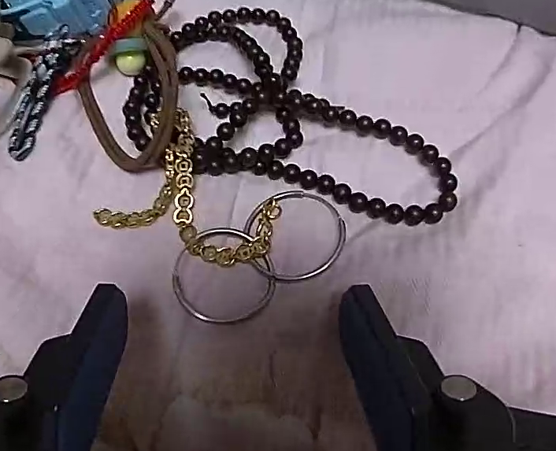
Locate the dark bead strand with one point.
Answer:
[281,128]

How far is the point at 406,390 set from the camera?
0.272ft

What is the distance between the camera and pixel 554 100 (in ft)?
0.505

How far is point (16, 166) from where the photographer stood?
0.156 metres

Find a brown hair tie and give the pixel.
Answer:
(124, 128)

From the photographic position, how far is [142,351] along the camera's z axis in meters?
0.128

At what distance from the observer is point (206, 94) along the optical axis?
0.167m

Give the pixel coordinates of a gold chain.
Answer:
(183,191)

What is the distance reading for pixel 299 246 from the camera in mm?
140

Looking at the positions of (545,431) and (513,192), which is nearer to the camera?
(545,431)

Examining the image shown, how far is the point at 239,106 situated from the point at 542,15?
0.428 ft

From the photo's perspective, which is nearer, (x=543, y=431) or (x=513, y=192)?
(x=543, y=431)

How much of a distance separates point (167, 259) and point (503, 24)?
160 mm

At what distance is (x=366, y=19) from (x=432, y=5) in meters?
0.031

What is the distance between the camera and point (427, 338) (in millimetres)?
125

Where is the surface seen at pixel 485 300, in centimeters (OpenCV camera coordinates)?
(5.9, 2.2, 12.7)

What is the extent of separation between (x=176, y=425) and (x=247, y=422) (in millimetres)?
19

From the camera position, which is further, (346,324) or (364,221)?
(364,221)

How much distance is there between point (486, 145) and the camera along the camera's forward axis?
5.84 inches

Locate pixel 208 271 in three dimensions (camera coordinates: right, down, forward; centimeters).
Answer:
(-2.0, 1.4, 13.9)
